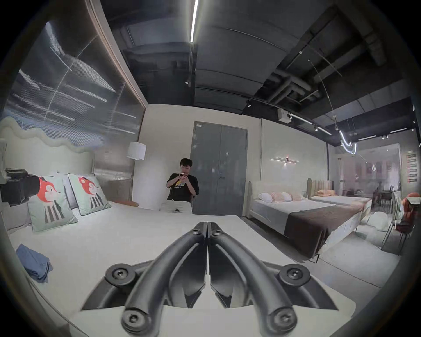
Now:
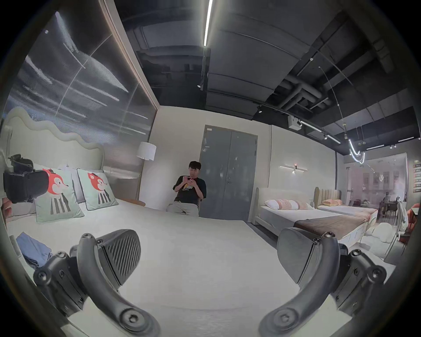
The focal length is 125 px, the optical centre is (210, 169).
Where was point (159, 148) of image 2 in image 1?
[149, 147]
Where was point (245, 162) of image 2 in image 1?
[237, 157]
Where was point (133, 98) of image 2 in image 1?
[121, 98]
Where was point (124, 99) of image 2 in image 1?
[112, 99]
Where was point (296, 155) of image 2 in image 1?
[287, 148]
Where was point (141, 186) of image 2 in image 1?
[133, 187]
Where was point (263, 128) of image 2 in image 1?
[253, 122]
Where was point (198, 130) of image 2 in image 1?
[187, 127]
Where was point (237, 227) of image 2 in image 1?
[231, 222]
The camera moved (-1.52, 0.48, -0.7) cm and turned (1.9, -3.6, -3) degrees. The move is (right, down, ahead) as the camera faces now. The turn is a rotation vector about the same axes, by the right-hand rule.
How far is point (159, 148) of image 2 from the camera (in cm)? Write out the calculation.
Match in image 1: (149, 147)
Lens distortion: too large to triangulate
Estimated depth ≈ 296.1 cm
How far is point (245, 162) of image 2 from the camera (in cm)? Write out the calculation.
Match in image 1: (237, 157)
Lens distortion: small
With the camera's turn undone = (237, 157) rotated by (-1.9, 3.6, 3) degrees = (246, 163)
Parallax in x = 246 − 245 = 1 px, too small to triangulate
Estimated depth ≈ 315.8 cm
